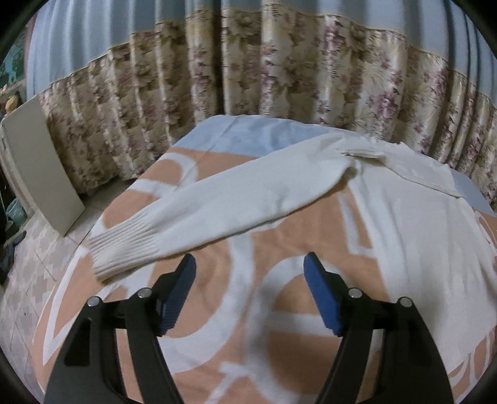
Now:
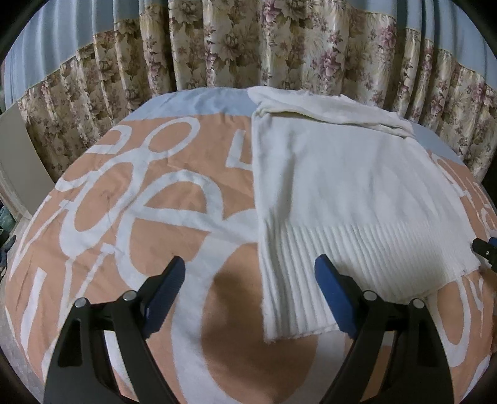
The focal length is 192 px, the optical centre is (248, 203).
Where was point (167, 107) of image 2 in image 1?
[232, 137]
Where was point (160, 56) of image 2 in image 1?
[209, 69]
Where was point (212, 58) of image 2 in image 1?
[270, 81]
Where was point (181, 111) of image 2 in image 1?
[254, 147]
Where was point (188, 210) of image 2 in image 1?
hidden
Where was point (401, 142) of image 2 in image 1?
[455, 203]
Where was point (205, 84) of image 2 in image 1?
[257, 109]
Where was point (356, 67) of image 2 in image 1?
[407, 108]
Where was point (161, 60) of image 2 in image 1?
[210, 74]
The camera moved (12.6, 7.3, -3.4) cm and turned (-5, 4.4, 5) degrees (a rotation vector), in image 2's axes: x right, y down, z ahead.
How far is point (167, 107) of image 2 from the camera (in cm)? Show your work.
In image 1: (232, 137)
Lens distortion: too large to triangulate
Depth ≈ 40.3 cm
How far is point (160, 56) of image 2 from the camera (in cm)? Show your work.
In image 1: (209, 69)
Lens distortion: too large to triangulate
Depth ≈ 53.3 cm
